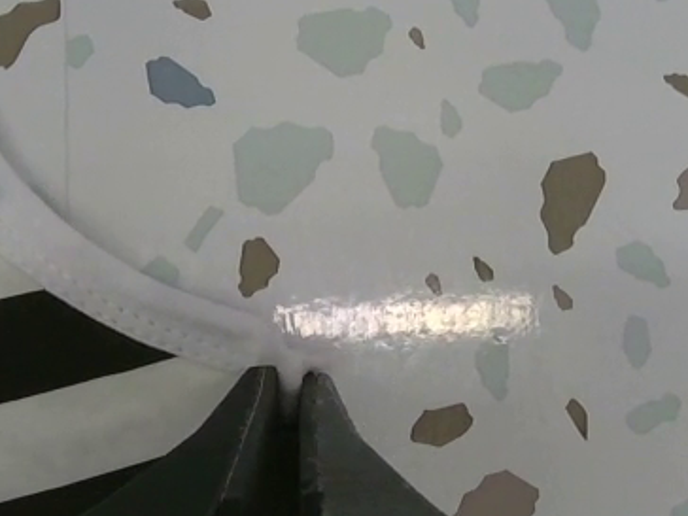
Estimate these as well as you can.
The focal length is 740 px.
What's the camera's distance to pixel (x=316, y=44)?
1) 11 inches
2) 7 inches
2) 7 inches
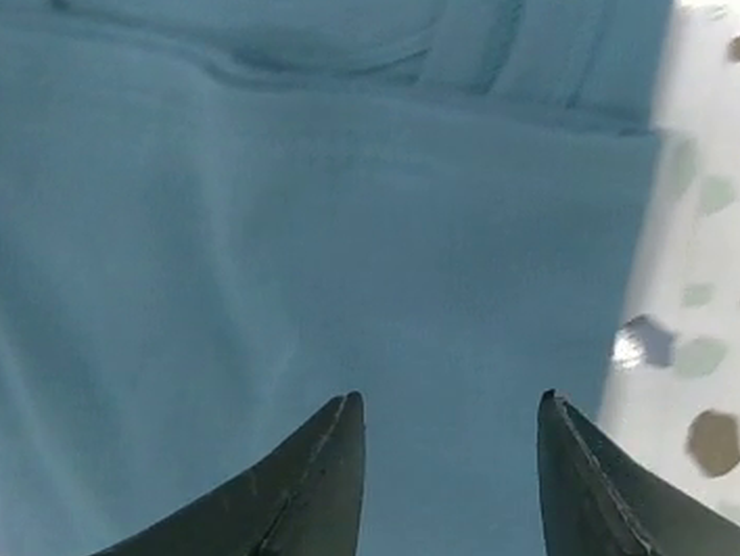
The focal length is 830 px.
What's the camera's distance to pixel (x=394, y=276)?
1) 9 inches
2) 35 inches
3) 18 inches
1) 9 inches
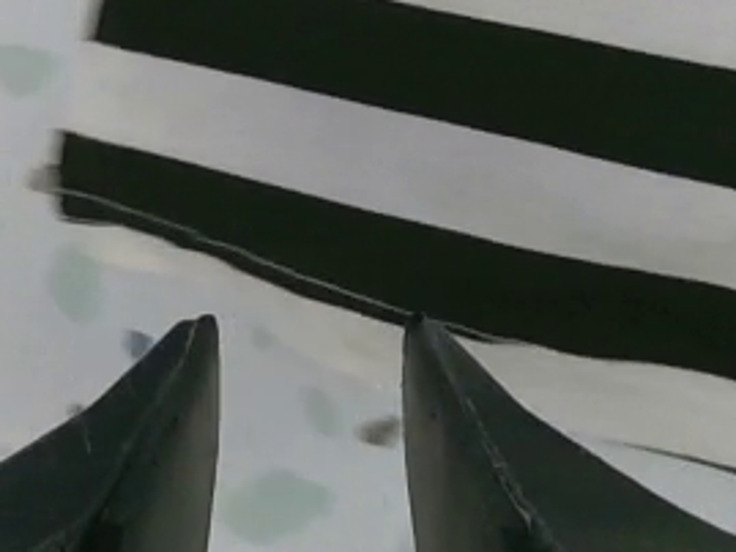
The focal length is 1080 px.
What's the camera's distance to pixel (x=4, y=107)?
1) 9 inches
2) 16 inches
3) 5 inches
1) 9 inches
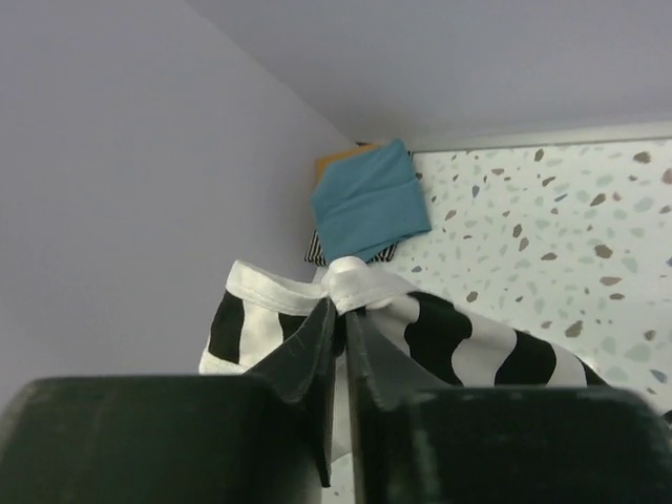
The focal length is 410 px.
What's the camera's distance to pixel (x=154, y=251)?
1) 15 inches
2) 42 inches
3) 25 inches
3) 25 inches
